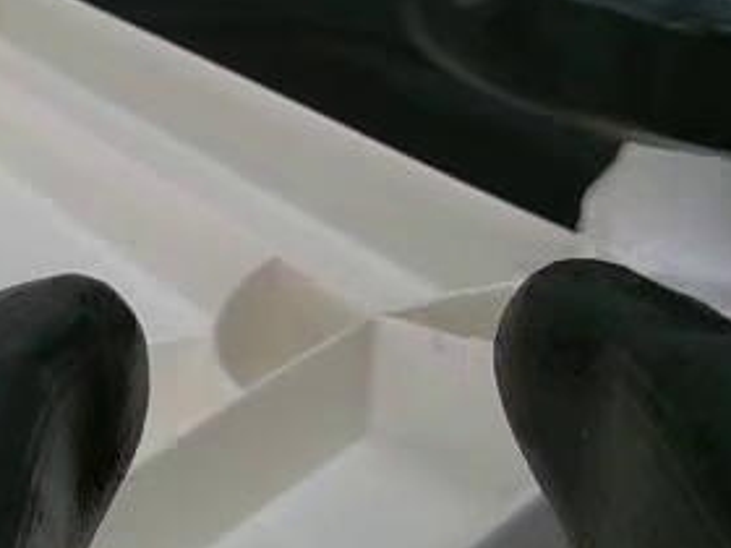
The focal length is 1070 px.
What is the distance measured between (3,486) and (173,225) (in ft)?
0.671

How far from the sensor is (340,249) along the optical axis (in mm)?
269

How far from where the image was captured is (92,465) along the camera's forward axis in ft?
0.272

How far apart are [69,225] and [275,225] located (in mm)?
59

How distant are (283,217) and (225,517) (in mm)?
101

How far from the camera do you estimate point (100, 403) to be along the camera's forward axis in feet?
0.276

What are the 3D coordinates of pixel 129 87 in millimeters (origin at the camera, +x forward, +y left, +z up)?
(331, 76, 60)

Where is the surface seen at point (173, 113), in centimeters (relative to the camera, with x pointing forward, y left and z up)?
(31.6, 5.8, 4.9)

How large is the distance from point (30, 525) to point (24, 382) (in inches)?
0.49

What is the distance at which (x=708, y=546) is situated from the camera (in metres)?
0.068

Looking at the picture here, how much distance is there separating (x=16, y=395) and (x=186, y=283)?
191 mm

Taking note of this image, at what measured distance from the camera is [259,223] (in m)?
0.277

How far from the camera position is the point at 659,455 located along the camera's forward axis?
0.073 meters

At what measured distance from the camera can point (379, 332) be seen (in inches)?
8.51

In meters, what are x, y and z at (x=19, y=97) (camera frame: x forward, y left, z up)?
(0.306, 0.104, 0.053)

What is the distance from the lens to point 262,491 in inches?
8.01

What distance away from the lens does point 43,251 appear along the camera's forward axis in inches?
10.85

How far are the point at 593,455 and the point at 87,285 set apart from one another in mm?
45
